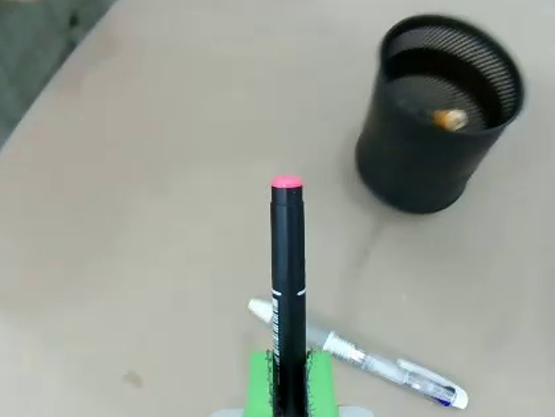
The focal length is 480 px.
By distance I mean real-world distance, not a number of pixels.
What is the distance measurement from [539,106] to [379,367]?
24.6cm

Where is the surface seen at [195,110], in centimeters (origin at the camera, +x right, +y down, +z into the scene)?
(-5.9, -7.2, 34.0)

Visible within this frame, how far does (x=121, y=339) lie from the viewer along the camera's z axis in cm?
27.5

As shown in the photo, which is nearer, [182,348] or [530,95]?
[182,348]

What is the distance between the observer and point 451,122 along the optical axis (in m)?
0.284

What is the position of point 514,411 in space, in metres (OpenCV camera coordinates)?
(0.147, 0.121, 0.251)

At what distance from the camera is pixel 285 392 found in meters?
0.130

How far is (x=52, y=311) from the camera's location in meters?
0.282

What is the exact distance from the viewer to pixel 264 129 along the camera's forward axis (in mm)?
332

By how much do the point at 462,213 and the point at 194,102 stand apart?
20.5 cm

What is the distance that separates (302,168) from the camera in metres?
0.319

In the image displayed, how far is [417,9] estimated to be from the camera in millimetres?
381

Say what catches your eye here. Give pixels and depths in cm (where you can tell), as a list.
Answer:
- silver-white pen [371, 359]: 26.1 cm
- black mesh pen holder [437, 113]

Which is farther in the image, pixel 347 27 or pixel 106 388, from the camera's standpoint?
pixel 347 27

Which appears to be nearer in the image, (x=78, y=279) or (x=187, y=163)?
(x=78, y=279)

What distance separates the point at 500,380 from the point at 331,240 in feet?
0.455

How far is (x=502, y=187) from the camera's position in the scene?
312 mm

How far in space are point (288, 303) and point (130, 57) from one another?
0.304m
